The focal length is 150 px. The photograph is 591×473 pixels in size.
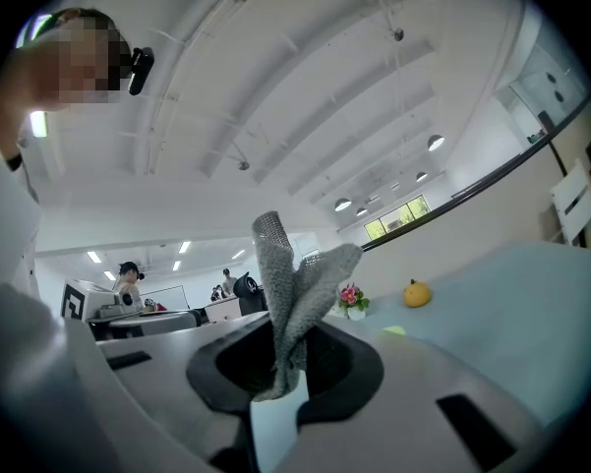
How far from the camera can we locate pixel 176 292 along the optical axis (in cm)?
290.8

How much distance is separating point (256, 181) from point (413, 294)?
13.474ft

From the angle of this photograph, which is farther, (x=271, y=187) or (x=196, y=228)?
(x=271, y=187)

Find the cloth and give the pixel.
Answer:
(291, 284)

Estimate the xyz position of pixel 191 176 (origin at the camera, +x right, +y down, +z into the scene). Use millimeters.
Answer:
(-2094, -1210, 2484)

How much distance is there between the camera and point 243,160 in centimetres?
224.7

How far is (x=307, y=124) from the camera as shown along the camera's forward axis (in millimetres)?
2835

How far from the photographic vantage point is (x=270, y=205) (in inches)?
160.13

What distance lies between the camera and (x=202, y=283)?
5.34m

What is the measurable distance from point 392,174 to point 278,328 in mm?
6758

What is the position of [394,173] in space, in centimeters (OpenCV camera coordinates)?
(392.4, -246.3, 498.0)

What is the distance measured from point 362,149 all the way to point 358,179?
5.343 feet

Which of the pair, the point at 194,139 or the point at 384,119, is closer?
the point at 194,139

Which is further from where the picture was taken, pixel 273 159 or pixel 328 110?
pixel 273 159

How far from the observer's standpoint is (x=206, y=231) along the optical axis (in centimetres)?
249.5

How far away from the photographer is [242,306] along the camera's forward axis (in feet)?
3.56

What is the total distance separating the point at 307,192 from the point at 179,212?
12.960 ft

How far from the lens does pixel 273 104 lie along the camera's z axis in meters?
2.10
